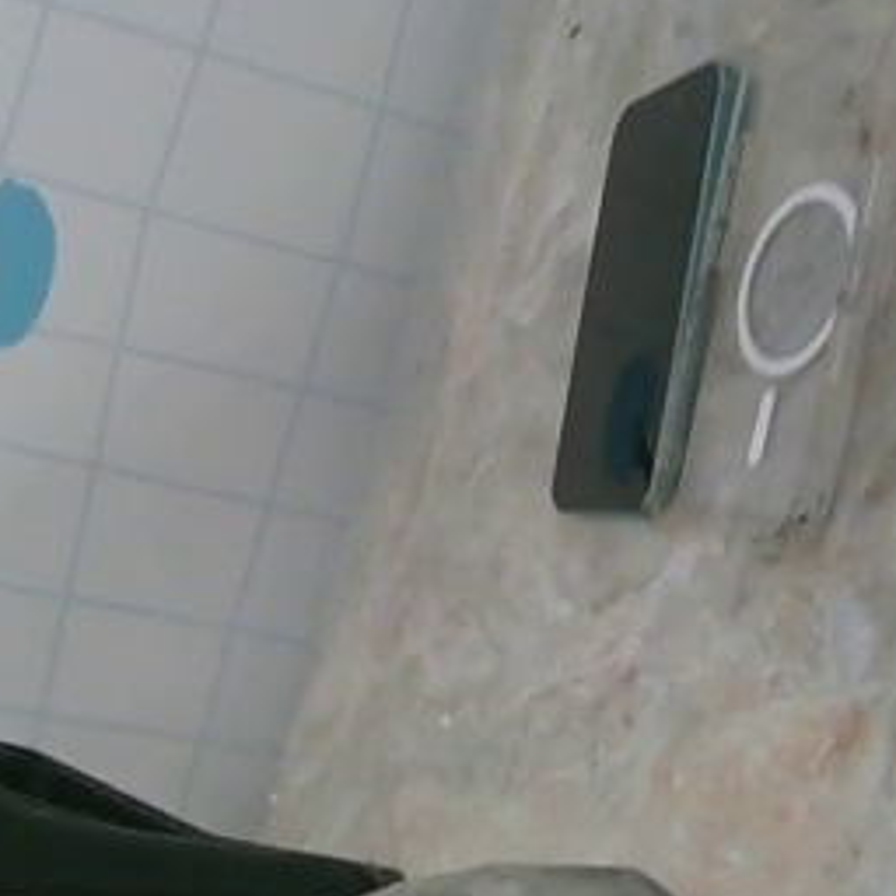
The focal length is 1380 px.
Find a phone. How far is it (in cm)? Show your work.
Location: (642, 330)
Edge pixels: (611, 514), (688, 76)
Size in the image = √((688 - 611)² + (514 - 76)²) = 445 px
Real size ≈ 14.5 cm
Depth = focal length × real size / size in the image = 1380 × 14.5 / 445 = 45.0 cm
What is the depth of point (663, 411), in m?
0.42
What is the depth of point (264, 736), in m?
0.77
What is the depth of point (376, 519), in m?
0.66
